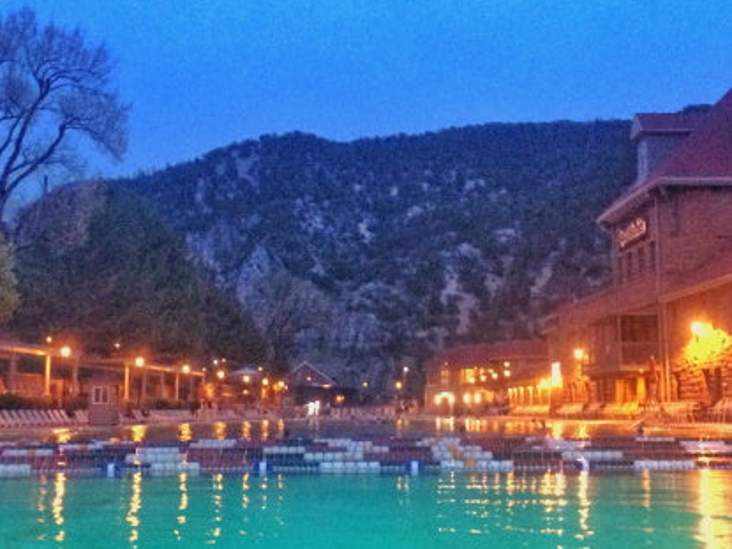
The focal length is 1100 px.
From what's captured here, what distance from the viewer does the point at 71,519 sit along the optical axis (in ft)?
32.0

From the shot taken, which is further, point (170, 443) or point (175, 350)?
point (175, 350)

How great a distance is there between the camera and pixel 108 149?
42.0 meters

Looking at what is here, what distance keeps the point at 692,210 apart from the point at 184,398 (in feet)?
126

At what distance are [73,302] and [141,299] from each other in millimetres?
2941

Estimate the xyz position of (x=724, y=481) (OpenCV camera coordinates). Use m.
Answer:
(4.17, 2.40, 12.92)

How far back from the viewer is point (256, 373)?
5914 centimetres

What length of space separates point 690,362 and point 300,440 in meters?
18.5

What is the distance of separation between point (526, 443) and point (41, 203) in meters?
29.8

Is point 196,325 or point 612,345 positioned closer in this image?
point 612,345

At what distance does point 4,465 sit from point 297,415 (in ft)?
166

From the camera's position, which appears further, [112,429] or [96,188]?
[96,188]

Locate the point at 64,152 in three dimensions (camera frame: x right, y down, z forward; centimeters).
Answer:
(-1131, -457, 4119)

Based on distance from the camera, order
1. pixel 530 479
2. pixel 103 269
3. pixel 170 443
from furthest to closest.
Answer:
pixel 103 269 → pixel 170 443 → pixel 530 479

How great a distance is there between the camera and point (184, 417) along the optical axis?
4945 cm

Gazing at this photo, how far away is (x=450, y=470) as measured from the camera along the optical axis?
14.8 meters

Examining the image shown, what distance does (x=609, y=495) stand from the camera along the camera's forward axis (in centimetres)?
1139

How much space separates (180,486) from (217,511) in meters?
2.80

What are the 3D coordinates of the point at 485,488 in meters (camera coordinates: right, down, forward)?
(1.35, 2.39, 12.48)

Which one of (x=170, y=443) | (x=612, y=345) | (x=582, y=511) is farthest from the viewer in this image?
(x=612, y=345)

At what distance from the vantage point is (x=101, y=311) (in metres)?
44.7

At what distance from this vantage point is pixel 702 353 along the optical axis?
32.9 m

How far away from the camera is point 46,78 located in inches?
1595
